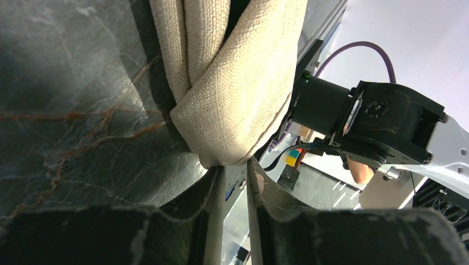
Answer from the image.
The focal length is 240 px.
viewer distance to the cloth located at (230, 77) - 8.0 cm
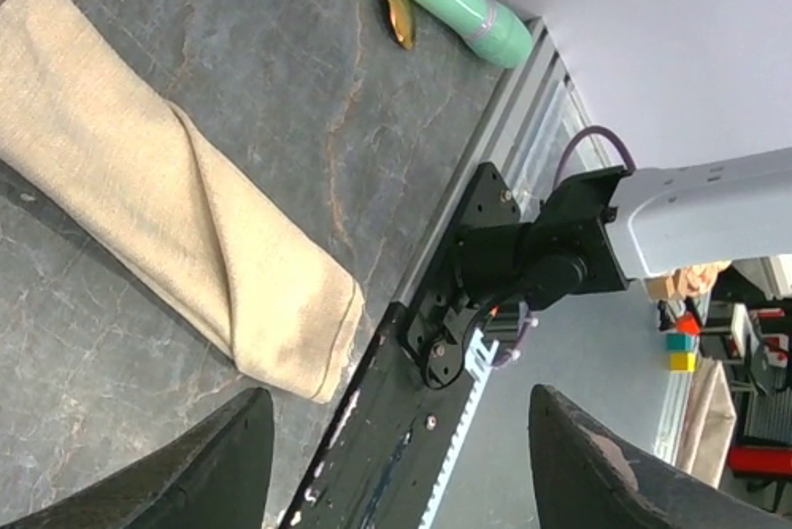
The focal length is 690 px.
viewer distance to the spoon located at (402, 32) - 51.6 cm
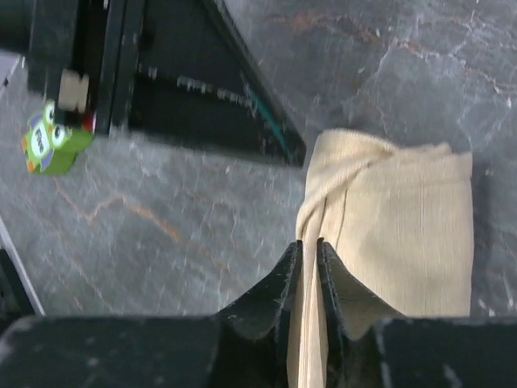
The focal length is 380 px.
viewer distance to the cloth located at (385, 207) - 17.0 cm
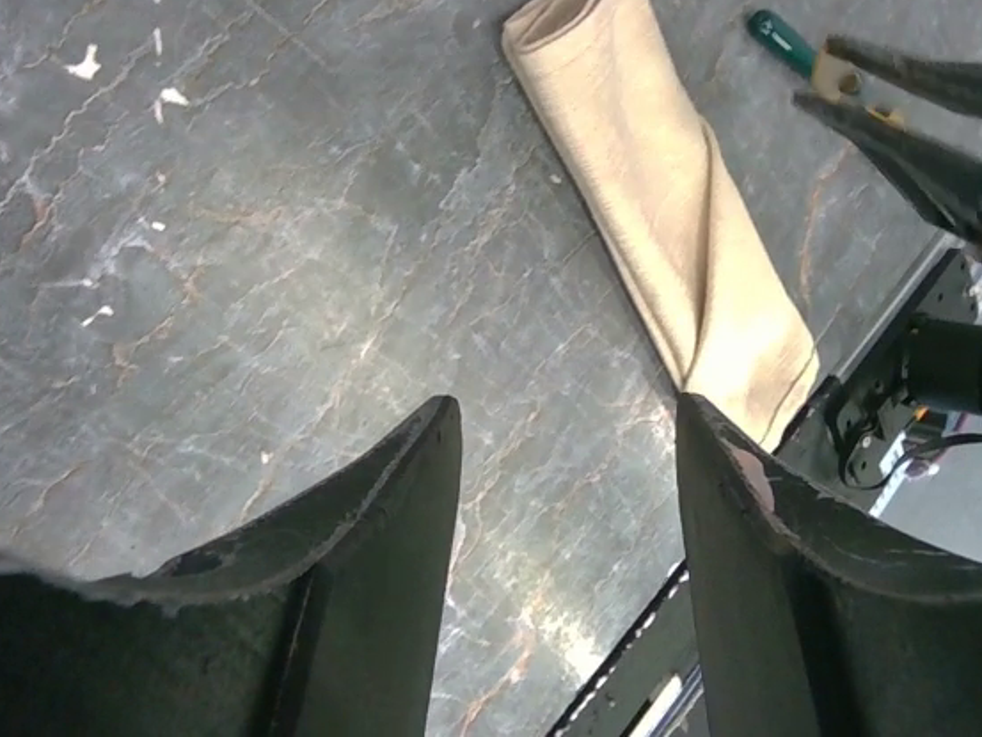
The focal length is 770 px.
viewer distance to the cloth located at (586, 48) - 30.7 cm
